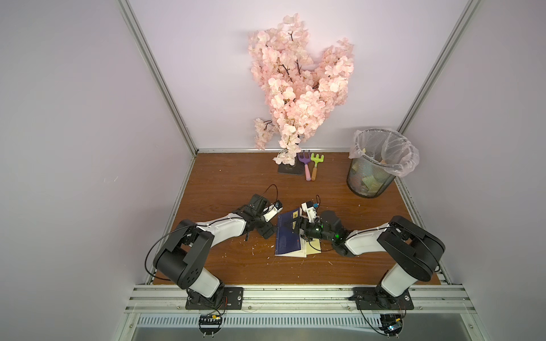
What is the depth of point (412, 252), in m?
0.463
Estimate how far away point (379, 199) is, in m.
1.023
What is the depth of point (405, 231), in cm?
53.0
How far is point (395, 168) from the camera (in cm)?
80.5
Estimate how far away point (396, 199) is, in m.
1.039
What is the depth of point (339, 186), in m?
1.067
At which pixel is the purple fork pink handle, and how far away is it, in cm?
(304, 160), 118.4 cm
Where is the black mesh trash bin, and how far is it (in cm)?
(378, 157), 103.3 cm
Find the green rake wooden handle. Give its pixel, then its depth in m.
(316, 159), 1.184 m
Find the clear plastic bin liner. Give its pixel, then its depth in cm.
(388, 149), 95.7 cm
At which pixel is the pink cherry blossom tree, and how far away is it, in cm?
(295, 97), 67.4 cm
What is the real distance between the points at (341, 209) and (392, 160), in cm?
33.2
